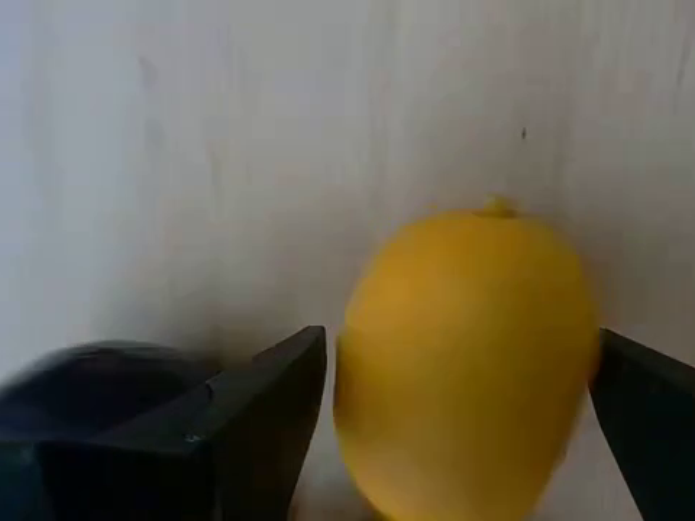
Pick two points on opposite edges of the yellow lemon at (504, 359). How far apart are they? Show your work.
Real size ≈ 5.5 cm
Opposite edges: (338, 359), (598, 359)
Size in pixels = 598 − 338 = 260 px
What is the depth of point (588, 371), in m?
0.097
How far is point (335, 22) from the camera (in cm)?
11.7
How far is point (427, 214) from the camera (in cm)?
12.7
